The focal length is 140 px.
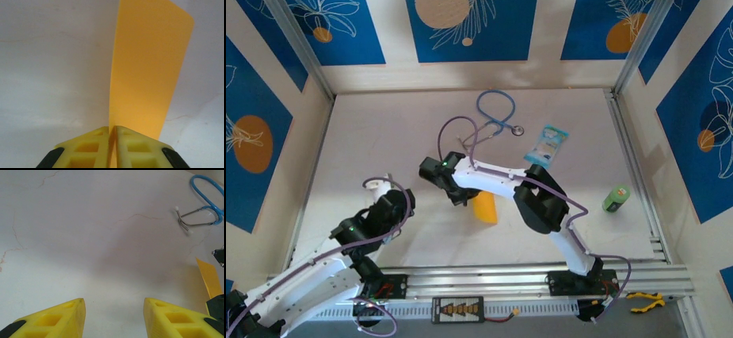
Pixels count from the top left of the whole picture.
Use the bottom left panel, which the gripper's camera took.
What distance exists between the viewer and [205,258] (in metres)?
0.334

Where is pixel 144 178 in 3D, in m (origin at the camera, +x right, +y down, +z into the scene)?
(0.096, -0.225, 0.409)

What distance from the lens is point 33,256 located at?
0.752 ft

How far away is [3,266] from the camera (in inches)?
8.32

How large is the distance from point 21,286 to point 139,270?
20.2cm

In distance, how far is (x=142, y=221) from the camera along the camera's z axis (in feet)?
1.087

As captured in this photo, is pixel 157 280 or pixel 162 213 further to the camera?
pixel 162 213

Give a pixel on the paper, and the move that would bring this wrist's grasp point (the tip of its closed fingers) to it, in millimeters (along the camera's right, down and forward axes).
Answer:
[209, 276], offset (209, 15, 202)

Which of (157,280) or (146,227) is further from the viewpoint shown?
(146,227)

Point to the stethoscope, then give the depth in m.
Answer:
(206, 208), 0.425 m

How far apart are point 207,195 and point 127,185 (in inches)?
11.55

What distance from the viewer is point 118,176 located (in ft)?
1.251

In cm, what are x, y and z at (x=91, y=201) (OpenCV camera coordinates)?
(-4.8, -11.9, 31.5)

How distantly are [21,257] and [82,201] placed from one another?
172mm

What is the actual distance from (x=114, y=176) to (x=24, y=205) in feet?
0.794

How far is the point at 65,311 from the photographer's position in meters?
0.072

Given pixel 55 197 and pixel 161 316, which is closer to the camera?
pixel 161 316

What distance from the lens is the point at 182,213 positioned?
38.5 centimetres

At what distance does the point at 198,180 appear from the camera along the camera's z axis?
489 mm
